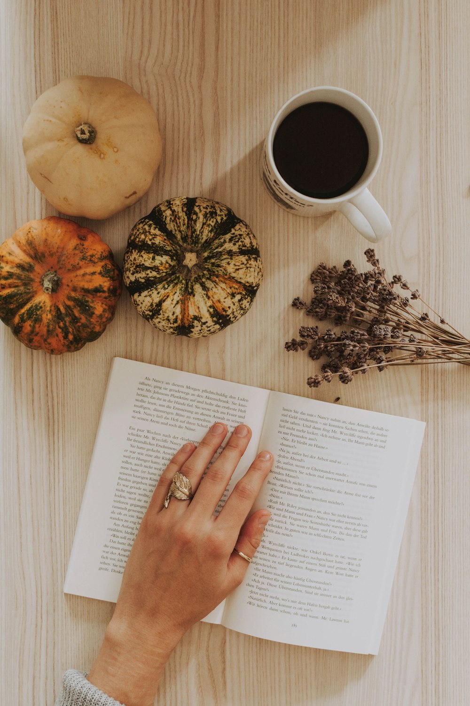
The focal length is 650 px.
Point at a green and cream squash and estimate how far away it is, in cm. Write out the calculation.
Position in the image: (191, 266)
Opposite edges: (163, 201), (218, 330)
Size in the image = √((218 − 163)² + (330 − 201)²) = 140 px
Physical size ≈ 10.2 cm
Depth = focal length × physical size / size in the image = 650 × 10.2 / 140 = 47.4 cm
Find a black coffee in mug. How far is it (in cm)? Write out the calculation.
Position in the image: (320, 149)
Opposite edges: (295, 108), (346, 190)
Size in the image = √((346 − 295)² + (190 − 108)²) = 97 px
Physical size ≈ 7.0 cm
Depth = focal length × physical size / size in the image = 650 × 7.0 / 97 = 46.9 cm
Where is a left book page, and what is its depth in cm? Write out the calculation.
Position in the image: (144, 457)
Opposite edges: (63, 589), (199, 375)
Size in the image = √((199 − 63)² + (589 − 375)²) = 254 px
Physical size ≈ 20.5 cm
Depth = focal length × physical size / size in the image = 650 × 20.5 / 254 = 52.5 cm
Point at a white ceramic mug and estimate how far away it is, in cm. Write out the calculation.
Position in the image: (347, 200)
Opposite edges: (301, 92), (371, 241)
Size in the image = √((371 − 301)² + (241 − 92)²) = 165 px
Physical size ≈ 11.7 cm
Depth = focal length × physical size / size in the image = 650 × 11.7 / 165 = 46.1 cm
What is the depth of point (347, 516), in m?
0.531
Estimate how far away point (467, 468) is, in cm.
54.2
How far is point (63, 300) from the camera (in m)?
0.480
